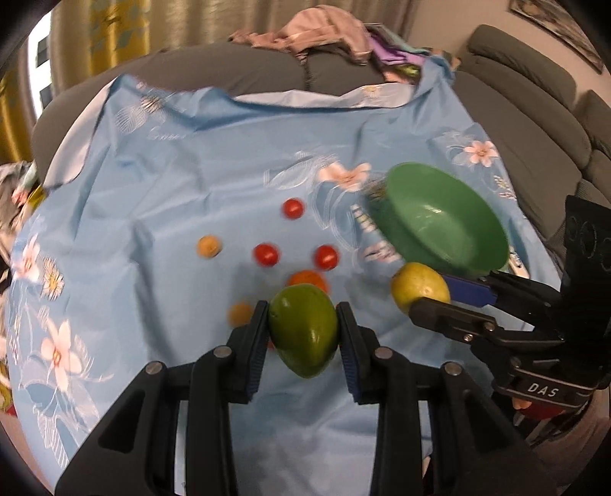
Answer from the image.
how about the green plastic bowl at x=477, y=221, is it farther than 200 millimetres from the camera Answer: Yes
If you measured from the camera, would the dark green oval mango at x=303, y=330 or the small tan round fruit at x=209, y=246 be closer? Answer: The dark green oval mango is the nearer one.
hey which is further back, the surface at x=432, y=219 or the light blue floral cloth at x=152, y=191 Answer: The surface at x=432, y=219 sits farther back.
